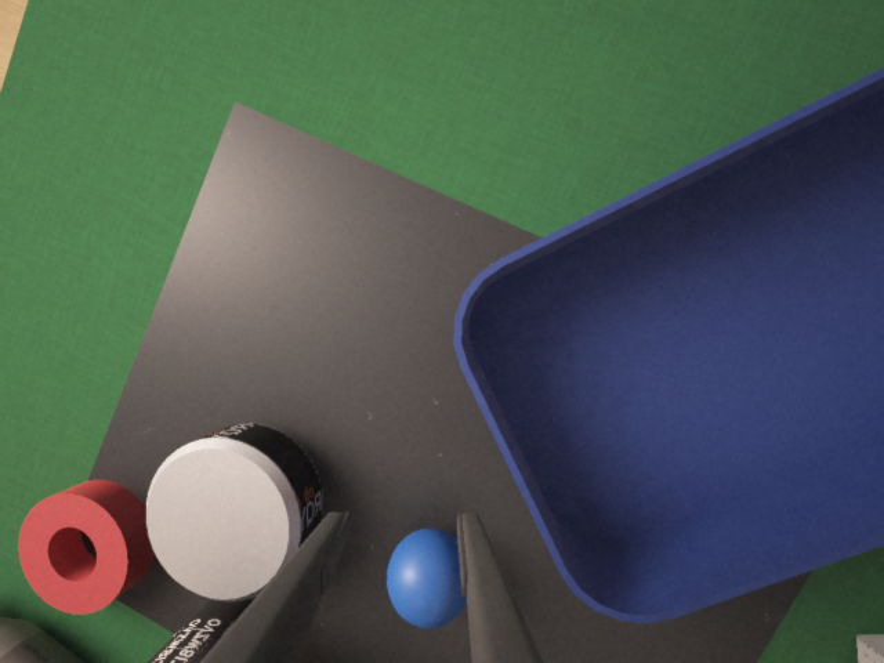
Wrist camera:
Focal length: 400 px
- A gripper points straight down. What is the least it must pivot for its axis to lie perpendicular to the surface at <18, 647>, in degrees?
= 90
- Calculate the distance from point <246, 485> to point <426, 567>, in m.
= 0.095
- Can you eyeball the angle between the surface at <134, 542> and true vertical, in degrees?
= 0
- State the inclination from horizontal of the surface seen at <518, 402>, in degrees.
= 0
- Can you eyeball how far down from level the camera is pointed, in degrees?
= 82
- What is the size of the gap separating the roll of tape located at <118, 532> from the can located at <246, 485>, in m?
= 0.029
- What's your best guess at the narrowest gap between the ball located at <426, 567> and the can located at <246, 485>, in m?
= 0.045
